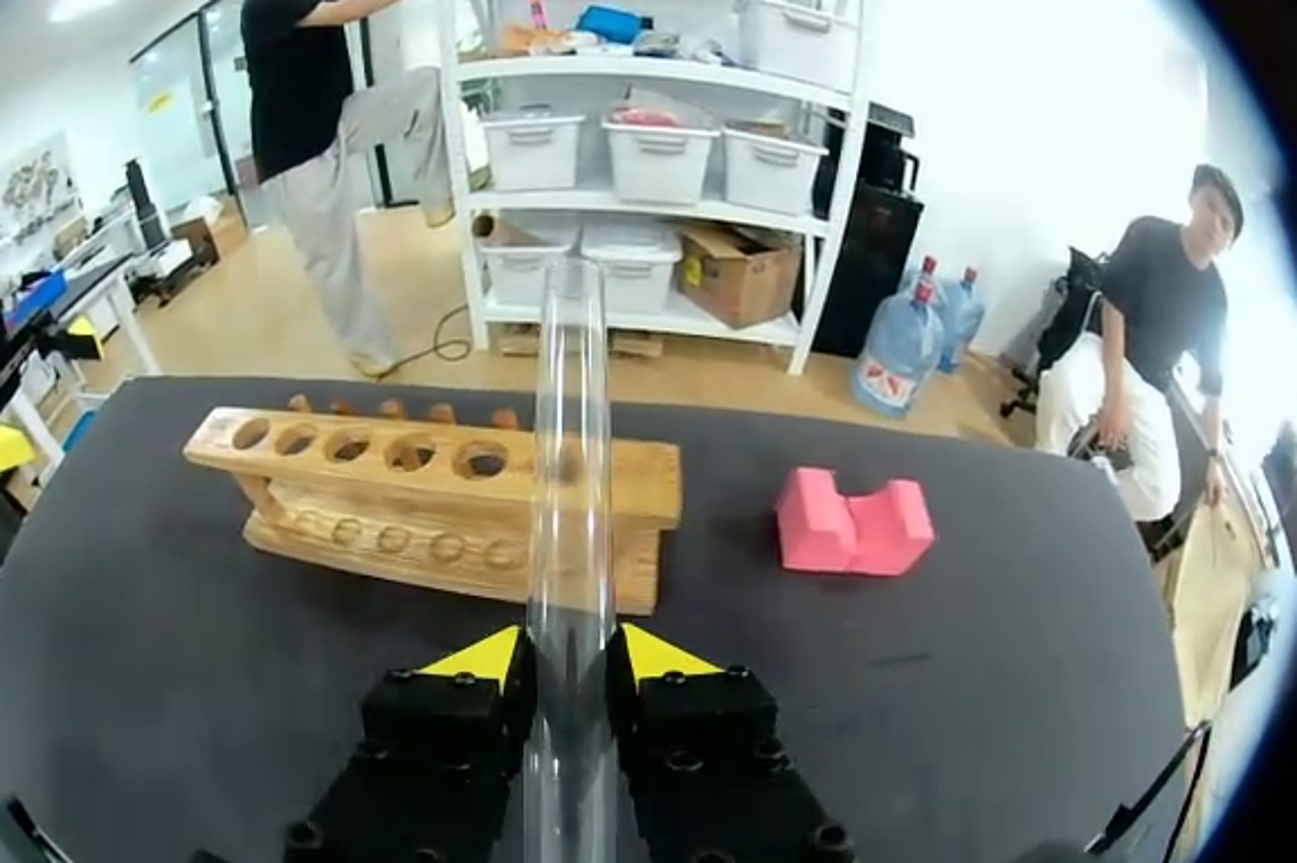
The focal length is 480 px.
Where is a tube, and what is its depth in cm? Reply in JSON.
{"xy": [572, 767], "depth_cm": 9.3}
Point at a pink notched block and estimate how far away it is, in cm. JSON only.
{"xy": [880, 531], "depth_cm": 22.4}
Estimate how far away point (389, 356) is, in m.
1.603
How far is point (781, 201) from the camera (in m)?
1.134
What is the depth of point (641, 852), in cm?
14.4
